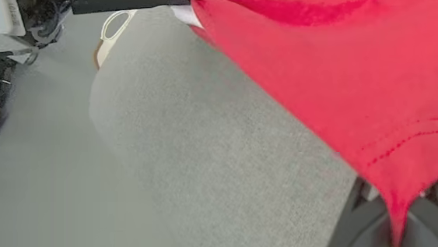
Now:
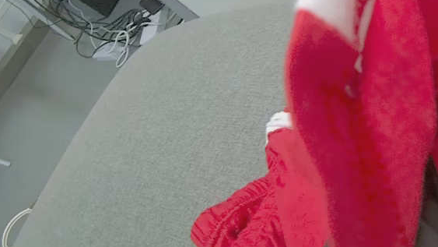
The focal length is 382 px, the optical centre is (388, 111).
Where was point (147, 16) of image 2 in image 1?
out of view
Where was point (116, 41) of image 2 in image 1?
out of view
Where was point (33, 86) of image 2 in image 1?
out of view
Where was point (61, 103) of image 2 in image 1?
out of view
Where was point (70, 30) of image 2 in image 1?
out of view
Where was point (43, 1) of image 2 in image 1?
out of view
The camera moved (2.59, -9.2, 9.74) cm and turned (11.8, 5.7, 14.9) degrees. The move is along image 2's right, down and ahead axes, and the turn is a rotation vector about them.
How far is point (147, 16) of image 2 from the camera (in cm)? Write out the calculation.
In image 1: out of view, so can't triangulate
Depth ≈ 130.1 cm
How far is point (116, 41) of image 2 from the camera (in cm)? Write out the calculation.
In image 1: out of view, so can't triangulate
Depth ≈ 135.2 cm
